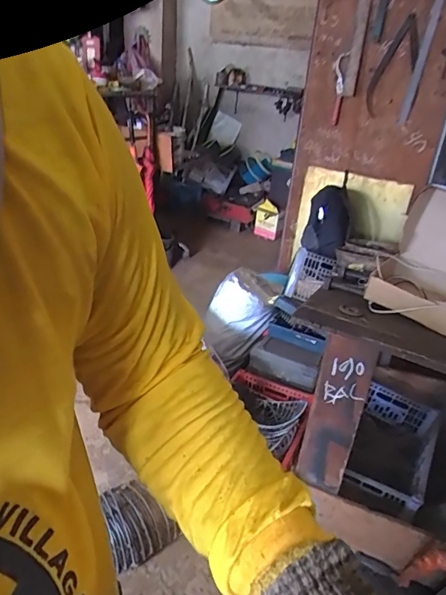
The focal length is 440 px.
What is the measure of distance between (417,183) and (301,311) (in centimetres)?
96.0

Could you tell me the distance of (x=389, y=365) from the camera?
75.95 inches

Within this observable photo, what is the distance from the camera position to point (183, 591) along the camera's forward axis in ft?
3.895

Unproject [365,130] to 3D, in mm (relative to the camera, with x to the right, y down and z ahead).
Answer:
(564, -662, 1725)

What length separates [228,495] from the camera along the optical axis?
0.880 feet

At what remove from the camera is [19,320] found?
189mm

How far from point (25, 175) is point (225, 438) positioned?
0.205 meters

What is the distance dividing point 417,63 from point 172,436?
1657 millimetres

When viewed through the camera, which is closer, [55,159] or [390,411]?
[55,159]

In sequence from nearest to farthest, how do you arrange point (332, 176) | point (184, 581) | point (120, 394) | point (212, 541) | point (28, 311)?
point (28, 311), point (212, 541), point (120, 394), point (184, 581), point (332, 176)

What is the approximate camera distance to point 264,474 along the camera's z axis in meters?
0.279

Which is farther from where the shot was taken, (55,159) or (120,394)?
(120,394)

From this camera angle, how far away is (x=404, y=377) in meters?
1.861

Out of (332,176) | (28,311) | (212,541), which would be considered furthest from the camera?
(332,176)

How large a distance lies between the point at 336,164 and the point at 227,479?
178.9 cm

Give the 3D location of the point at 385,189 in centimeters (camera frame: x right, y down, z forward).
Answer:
(66.8, -44.2, 178.7)

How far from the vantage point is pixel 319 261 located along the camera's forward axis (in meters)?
1.610

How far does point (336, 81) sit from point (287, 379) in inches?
45.71

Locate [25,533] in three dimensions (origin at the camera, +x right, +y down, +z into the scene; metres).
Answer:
(-0.107, 0.128, 0.236)

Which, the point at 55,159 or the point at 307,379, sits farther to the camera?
the point at 307,379

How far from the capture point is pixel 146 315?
0.970 feet

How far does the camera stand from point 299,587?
0.732 feet

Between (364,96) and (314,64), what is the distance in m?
0.248
